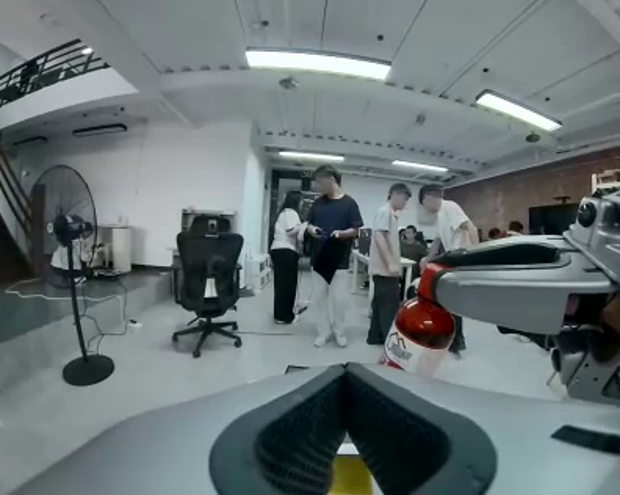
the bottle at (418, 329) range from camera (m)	0.15
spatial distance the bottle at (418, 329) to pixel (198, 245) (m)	1.92
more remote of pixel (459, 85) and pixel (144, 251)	pixel (144, 251)
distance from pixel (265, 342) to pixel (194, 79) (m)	3.04
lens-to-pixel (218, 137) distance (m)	3.68
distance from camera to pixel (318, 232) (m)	2.04
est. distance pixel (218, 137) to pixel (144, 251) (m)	2.28
